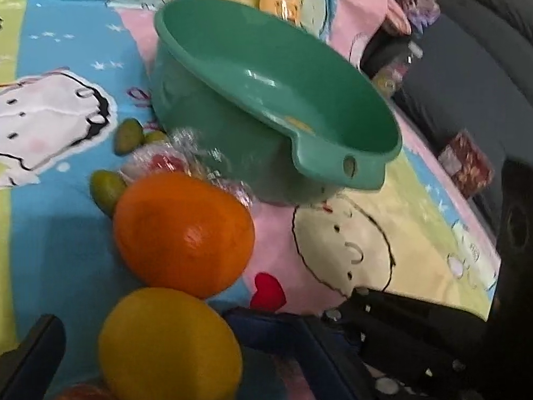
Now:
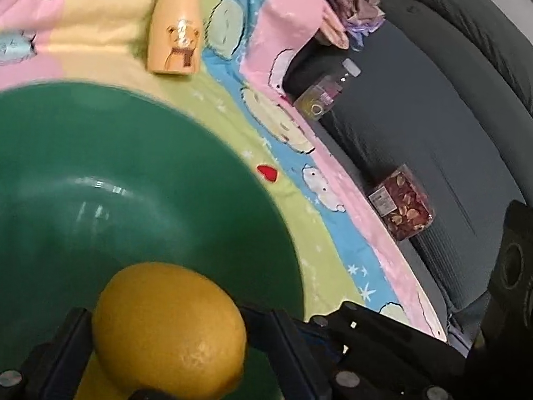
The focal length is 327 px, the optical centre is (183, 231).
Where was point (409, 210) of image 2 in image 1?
[472, 168]
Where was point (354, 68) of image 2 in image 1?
[417, 50]
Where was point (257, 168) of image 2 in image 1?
hidden
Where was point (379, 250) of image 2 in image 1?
[448, 191]
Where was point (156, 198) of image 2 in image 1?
[289, 89]
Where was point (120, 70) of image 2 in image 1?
hidden
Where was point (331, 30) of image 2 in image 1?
[396, 16]
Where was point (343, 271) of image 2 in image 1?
[421, 185]
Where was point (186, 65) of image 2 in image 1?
hidden
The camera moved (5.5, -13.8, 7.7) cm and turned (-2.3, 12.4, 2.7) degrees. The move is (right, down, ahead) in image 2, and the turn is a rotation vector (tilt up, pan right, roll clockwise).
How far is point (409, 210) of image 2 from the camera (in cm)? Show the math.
Match in image 1: (472, 168)
Lens distortion: too large to triangulate
Depth ≈ 50.2 cm
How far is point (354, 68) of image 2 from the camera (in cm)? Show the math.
Match in image 1: (417, 50)
Lens distortion: too large to triangulate
Depth ≈ 53.2 cm
